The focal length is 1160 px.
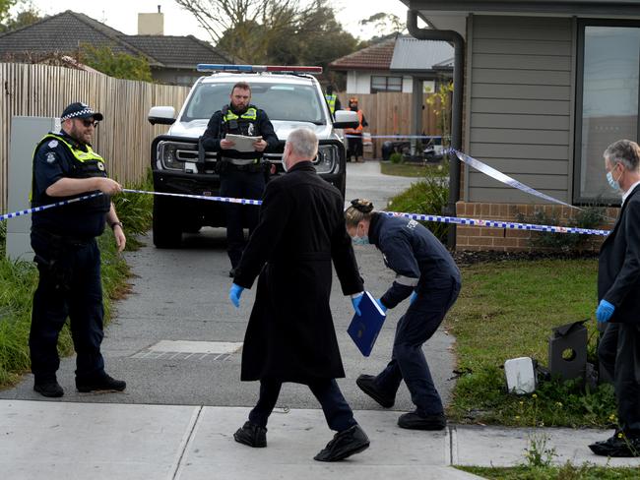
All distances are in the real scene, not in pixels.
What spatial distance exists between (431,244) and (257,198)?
16.7 feet

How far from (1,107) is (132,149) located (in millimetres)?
6182

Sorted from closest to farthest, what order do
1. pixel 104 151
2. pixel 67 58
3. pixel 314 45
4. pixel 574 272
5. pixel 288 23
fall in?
pixel 574 272
pixel 104 151
pixel 67 58
pixel 288 23
pixel 314 45

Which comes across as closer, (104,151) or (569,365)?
(569,365)

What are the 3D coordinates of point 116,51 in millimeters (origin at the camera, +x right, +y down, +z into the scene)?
(-7621, -7067, 43656)

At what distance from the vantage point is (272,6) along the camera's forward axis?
48688 millimetres

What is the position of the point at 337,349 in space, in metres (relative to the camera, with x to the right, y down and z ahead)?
(0.09, 0.59, 6.21)

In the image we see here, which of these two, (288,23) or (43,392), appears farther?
(288,23)

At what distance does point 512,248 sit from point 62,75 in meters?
5.69

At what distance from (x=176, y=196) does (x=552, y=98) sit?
4.32 meters

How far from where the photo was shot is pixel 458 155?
12.6m

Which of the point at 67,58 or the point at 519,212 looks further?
the point at 67,58

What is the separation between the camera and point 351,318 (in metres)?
10.1

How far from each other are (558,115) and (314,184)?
24.5 ft

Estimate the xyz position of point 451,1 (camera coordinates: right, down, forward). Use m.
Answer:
(1.40, -2.55, 12.43)

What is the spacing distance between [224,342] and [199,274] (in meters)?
3.06

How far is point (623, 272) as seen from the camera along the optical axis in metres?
6.02

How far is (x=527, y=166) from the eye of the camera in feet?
43.2

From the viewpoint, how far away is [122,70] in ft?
86.3

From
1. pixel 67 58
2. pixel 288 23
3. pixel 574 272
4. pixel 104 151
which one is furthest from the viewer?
pixel 288 23

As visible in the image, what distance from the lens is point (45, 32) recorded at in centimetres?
4606

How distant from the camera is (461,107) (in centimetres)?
1349

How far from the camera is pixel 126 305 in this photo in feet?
34.1
